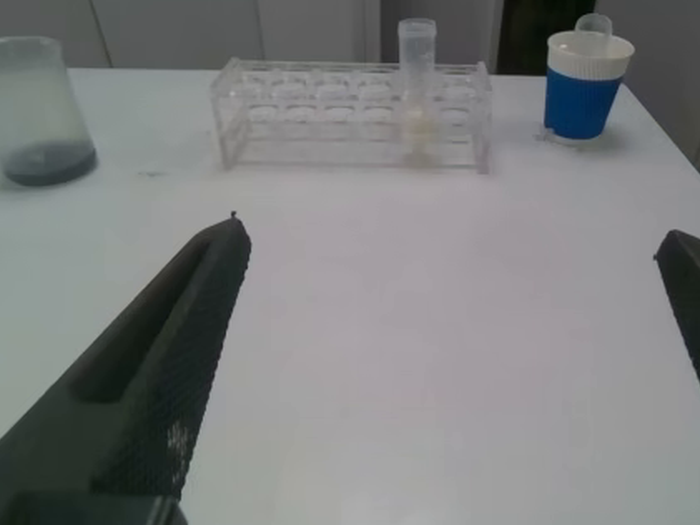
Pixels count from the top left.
> Estimate depth: the spot at pixel (x=32, y=216). I need it in meters.
0.456 metres
> Depth reading at the spot at pixel (x=456, y=271)? I need it in meters.
0.374 metres
> Which one is farther, camera-wise: the spot at pixel (x=549, y=306) or the spot at pixel (x=72, y=263)?
the spot at pixel (x=72, y=263)
> What is the depth value of the spot at pixel (x=436, y=522)? I need it in meters.
0.244 metres
> Say the depth of the spot at pixel (x=699, y=78). I need it in meters.
1.395 metres
> What's the camera depth reading for the spot at pixel (x=278, y=183)? I need it in meters.
0.478 metres
